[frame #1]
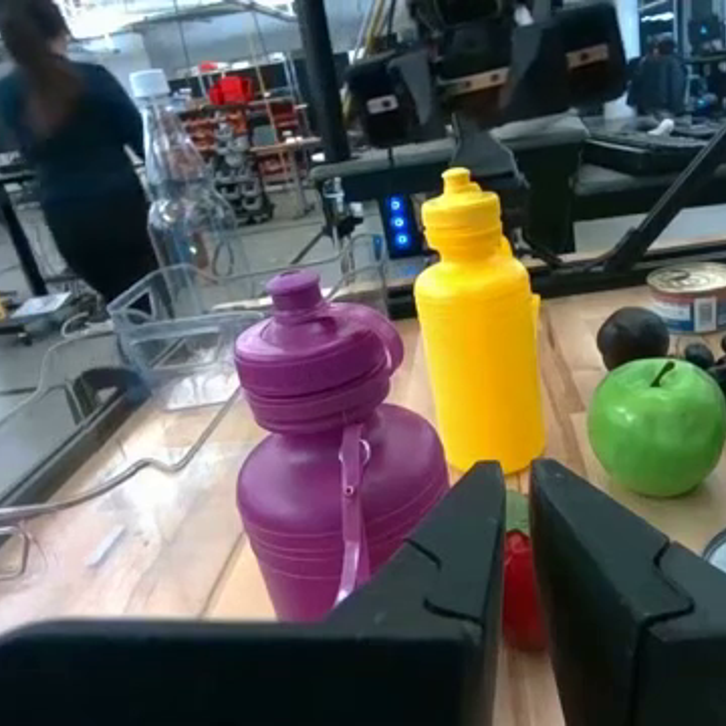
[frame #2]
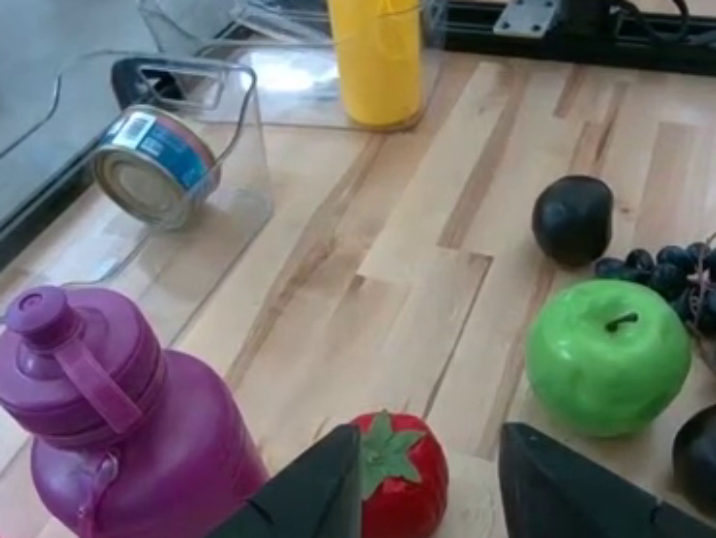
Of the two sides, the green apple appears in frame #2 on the right.
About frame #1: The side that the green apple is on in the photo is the right.
